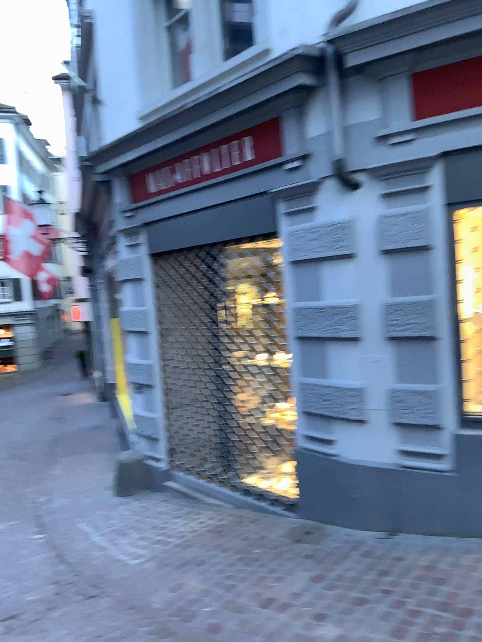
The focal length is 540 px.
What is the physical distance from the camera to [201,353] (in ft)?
15.3

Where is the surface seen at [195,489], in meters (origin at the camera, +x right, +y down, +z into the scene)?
(-0.40, 1.59, 4.84)

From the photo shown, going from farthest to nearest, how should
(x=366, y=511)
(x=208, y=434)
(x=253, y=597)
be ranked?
(x=208, y=434)
(x=366, y=511)
(x=253, y=597)

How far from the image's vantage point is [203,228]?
14.8ft

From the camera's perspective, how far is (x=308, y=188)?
12.2ft

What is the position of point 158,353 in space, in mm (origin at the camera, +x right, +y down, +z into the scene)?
(-753, 366, 4938)

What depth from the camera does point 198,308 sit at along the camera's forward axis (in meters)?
4.62

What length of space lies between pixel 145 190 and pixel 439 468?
3.40 metres

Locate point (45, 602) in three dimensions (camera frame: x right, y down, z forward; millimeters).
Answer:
(-1176, 1742, 3236)

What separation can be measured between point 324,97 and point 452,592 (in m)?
2.96

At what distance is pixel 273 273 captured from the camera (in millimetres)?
4250

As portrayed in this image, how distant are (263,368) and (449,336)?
164 cm

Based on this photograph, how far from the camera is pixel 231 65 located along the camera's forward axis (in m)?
3.98

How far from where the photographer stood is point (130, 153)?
4824 millimetres

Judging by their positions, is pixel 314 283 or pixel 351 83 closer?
pixel 351 83

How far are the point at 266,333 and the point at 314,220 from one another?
1107 mm

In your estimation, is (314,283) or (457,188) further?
(314,283)

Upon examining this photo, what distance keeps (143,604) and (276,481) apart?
1.59 meters

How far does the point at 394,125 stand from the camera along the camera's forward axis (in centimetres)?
321

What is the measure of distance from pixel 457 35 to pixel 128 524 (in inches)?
161

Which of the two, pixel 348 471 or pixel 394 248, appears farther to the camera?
pixel 348 471

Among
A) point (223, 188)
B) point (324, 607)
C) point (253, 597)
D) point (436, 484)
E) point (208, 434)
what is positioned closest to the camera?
point (324, 607)

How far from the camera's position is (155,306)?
4895mm
